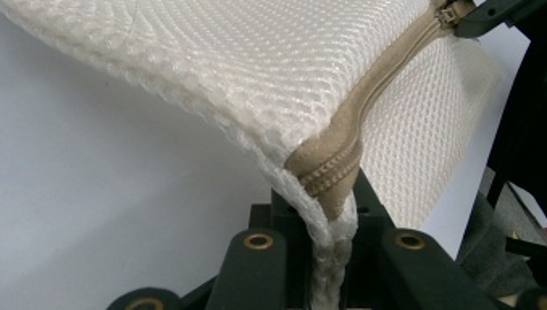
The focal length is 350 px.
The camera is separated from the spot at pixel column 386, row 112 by 15.0 centimetres.
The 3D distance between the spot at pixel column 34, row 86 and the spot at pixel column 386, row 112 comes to 12.7 centimetres.
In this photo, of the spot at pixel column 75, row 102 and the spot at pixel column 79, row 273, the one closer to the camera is the spot at pixel column 79, row 273.
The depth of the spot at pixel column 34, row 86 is 10.3 centimetres.
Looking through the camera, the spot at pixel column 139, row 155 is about 10.6 centimetres away.
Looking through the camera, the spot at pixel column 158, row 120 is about 11.7 centimetres away.
